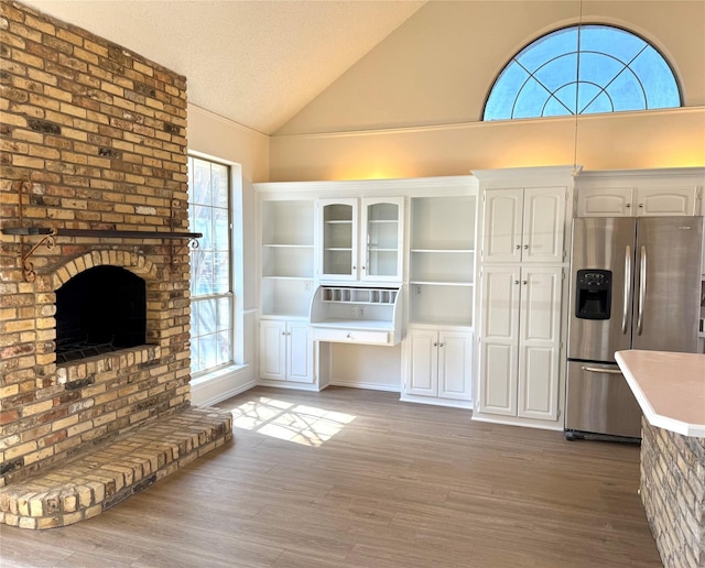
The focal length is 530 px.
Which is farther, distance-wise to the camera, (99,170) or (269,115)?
(269,115)

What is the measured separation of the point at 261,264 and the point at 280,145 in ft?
4.45

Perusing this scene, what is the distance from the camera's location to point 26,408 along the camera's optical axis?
301 cm

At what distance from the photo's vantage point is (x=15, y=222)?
9.62 ft

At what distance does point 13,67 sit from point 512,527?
370 cm

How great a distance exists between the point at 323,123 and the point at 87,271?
3015mm

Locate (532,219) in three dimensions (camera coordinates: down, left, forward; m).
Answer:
(-0.54, -1.50, 4.44)

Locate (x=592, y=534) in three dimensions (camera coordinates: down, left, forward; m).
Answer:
(1.34, -1.28, 2.85)

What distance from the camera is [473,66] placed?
515cm

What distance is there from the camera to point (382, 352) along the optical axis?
5.69 meters

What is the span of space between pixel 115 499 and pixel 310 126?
163 inches

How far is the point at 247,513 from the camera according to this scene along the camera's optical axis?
3.02 metres

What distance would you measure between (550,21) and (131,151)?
386 cm

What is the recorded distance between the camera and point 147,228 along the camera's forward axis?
3.89 meters

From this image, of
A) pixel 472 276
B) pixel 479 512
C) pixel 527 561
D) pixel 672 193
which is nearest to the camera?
pixel 527 561

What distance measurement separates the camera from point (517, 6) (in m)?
4.95

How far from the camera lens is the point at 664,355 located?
2936mm

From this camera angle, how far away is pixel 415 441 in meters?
4.17

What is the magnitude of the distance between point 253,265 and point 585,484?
3.74 m

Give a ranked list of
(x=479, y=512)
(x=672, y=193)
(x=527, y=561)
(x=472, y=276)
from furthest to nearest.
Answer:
1. (x=472, y=276)
2. (x=672, y=193)
3. (x=479, y=512)
4. (x=527, y=561)

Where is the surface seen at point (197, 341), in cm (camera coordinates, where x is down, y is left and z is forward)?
(55, 147, 505)

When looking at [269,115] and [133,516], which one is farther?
[269,115]
